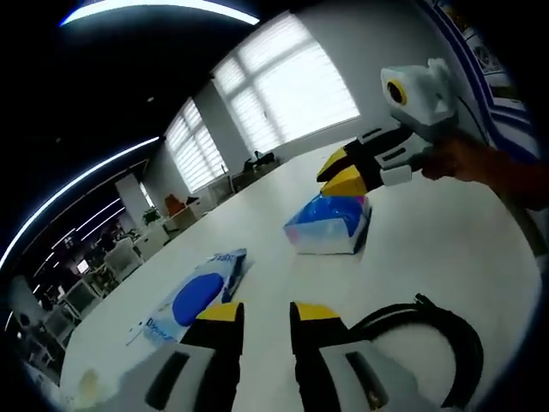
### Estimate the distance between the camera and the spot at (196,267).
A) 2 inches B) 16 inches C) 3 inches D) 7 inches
B

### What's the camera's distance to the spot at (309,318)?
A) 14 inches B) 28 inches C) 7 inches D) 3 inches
D

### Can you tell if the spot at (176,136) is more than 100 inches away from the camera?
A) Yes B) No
A

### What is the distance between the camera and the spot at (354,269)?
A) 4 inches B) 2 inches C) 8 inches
C

